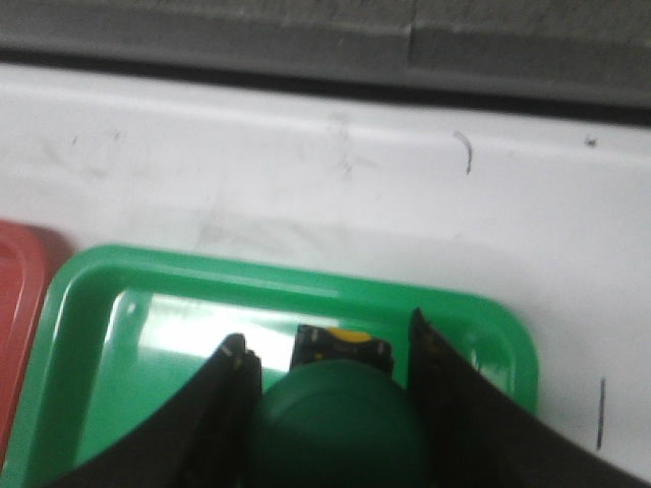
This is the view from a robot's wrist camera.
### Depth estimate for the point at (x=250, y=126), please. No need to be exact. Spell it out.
Thirty-two centimetres

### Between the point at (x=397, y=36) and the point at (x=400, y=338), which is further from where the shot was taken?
The point at (x=400, y=338)

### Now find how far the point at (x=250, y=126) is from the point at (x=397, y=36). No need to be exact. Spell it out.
Twelve centimetres

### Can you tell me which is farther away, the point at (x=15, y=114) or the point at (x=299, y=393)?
The point at (x=15, y=114)

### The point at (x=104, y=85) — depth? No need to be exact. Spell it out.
Thirty-three centimetres

